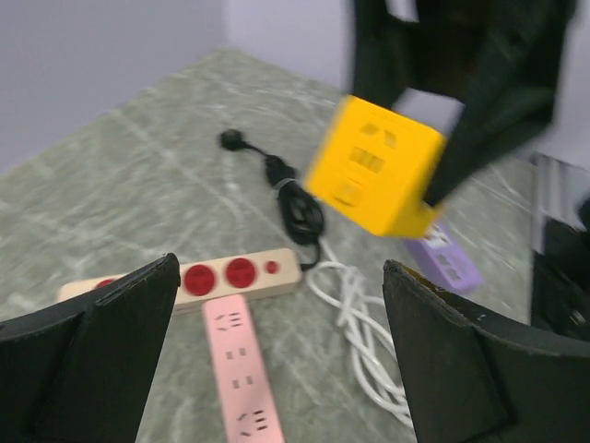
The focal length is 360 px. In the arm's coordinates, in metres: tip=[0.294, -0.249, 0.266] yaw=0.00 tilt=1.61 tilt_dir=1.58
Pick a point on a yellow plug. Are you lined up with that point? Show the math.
Yellow plug: at (371, 170)
Going straight down, the gripper lands at: (262, 411)
Error right in the picture ~ 0.043 m
Error up in the picture ~ 0.055 m
Picture right, in the arm's axes = (cos(yaw), sin(yaw)) = (cos(0.00), sin(0.00)) = (1.000, 0.000)
Picture up, in the arm's axes = (-sin(yaw), cos(yaw)) = (0.000, 1.000)
Move = error right * picture right + error up * picture up = 0.043 * (1.000, 0.000) + 0.055 * (0.000, 1.000) = (0.043, 0.055) m
Target = tip + move = (0.294, -0.249) + (0.043, 0.055) = (0.337, -0.194) m
Length of the move = sqrt(0.043**2 + 0.055**2) = 0.070 m
Lined up (within 0.02 m)? 0.070 >= 0.02, so no
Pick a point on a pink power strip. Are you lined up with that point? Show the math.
Pink power strip: at (251, 417)
Going straight down, the gripper lands at: (262, 411)
Error right in the picture ~ -0.009 m
Error up in the picture ~ -0.005 m
Picture right, in the arm's axes = (cos(yaw), sin(yaw)) = (cos(0.00), sin(0.00)) = (1.000, 0.000)
Picture up, in the arm's axes = (-sin(yaw), cos(yaw)) = (0.000, 1.000)
Move = error right * picture right + error up * picture up = -0.009 * (1.000, 0.000) + (-0.005) * (0.000, 1.000) = (-0.009, -0.005) m
Target = tip + move = (0.294, -0.249) + (-0.009, -0.005) = (0.285, -0.254) m
Length of the move = sqrt((-0.009)**2 + (-0.005)**2) = 0.010 m
Lined up (within 0.02 m)? 0.010 < 0.02, so yes
